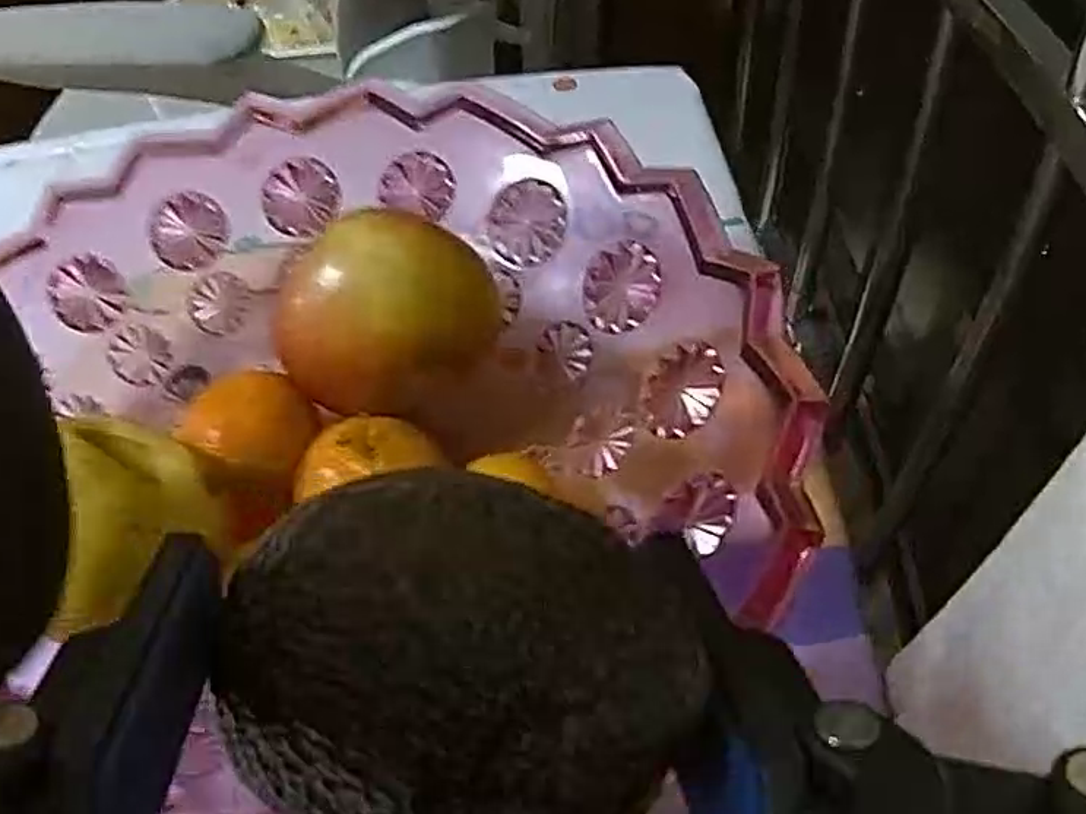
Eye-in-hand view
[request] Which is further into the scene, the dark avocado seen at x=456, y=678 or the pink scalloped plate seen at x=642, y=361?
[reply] pink scalloped plate
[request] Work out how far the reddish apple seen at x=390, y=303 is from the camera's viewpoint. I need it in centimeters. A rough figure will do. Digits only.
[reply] 24
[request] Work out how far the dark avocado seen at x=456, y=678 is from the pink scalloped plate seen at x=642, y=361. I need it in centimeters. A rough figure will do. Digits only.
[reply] 19
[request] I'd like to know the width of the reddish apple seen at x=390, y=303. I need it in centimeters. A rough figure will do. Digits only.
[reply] 6
